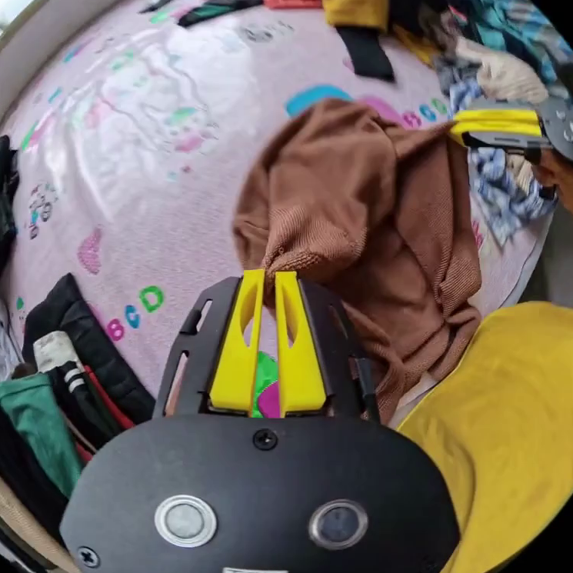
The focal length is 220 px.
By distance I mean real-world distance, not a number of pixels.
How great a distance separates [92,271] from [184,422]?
0.43m

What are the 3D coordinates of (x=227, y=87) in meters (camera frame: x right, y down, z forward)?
(-0.098, -0.370, 0.287)

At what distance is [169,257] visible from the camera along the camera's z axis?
0.30 m

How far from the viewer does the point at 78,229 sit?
30.2 centimetres

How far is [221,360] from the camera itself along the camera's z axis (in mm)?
74

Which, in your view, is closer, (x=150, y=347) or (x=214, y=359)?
(x=214, y=359)

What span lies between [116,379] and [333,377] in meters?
0.41

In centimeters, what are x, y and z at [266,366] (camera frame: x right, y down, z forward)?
(-2.7, 11.5, 30.0)

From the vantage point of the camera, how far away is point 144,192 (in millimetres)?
297

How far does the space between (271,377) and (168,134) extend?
0.45m

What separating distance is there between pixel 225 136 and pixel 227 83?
0.14m

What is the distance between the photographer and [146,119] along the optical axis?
0.959 feet

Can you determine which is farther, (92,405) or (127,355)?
(127,355)

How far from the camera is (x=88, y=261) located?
1.004 feet

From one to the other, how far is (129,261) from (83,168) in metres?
0.29

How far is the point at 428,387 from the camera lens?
29.1cm

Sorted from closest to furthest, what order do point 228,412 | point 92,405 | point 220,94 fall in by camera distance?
point 228,412, point 92,405, point 220,94

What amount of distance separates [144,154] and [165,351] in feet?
1.17

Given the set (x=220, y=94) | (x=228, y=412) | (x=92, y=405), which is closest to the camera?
(x=228, y=412)

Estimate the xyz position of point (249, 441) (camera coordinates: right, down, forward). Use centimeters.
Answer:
(-0.8, 4.0, 4.7)

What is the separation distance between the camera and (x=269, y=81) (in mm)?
280

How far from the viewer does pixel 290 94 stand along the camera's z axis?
0.28 m
